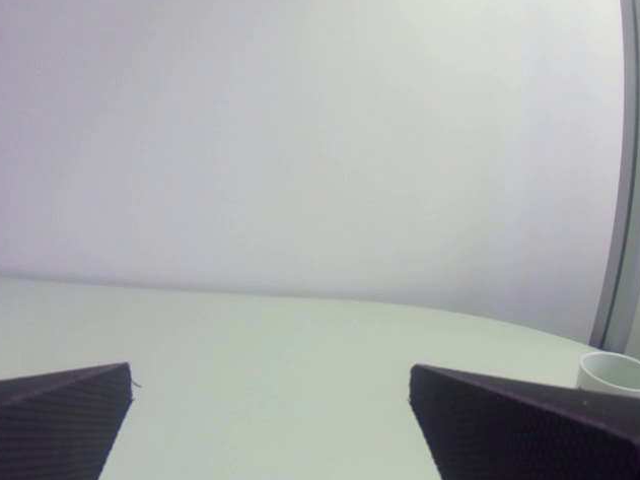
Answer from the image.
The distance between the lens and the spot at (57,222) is 75cm.
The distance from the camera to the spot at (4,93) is 69cm.
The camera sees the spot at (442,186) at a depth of 81cm.
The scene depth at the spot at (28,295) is 66cm.
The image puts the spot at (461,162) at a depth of 80cm.
